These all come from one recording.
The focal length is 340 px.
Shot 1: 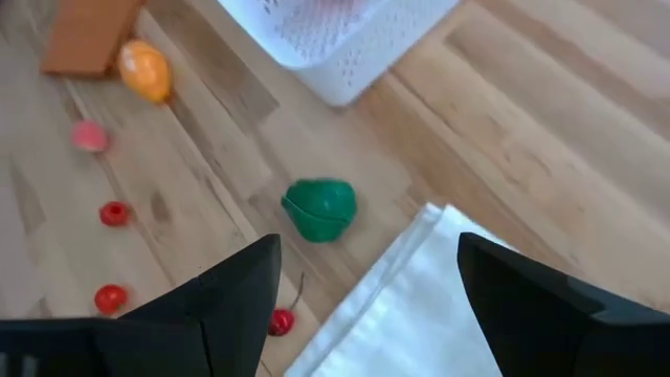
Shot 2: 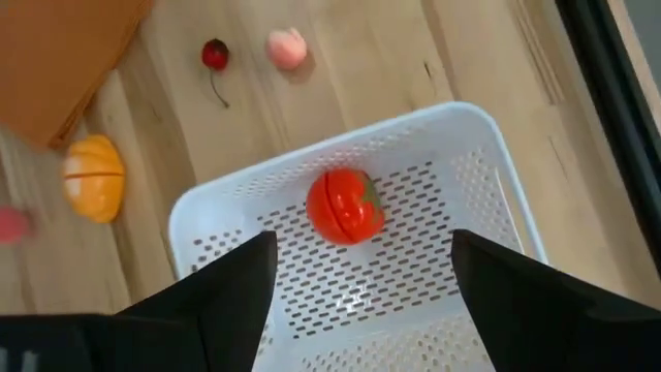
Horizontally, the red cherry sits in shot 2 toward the left.
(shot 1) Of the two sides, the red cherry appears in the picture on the left.
